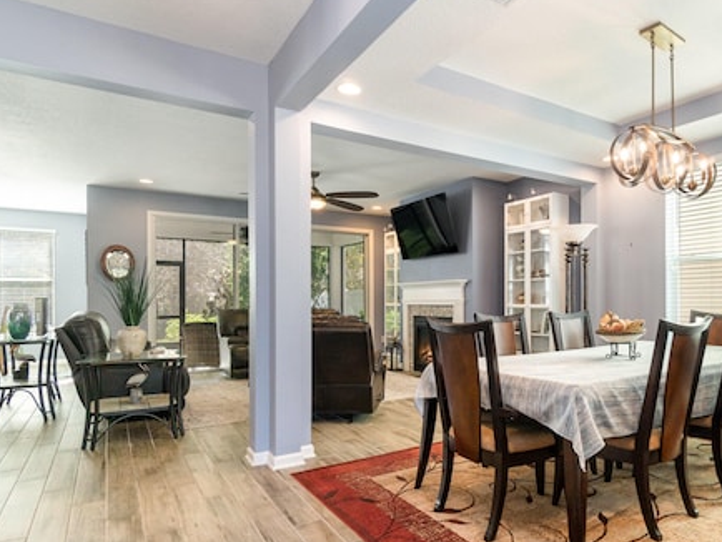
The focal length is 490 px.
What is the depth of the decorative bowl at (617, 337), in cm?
295.3
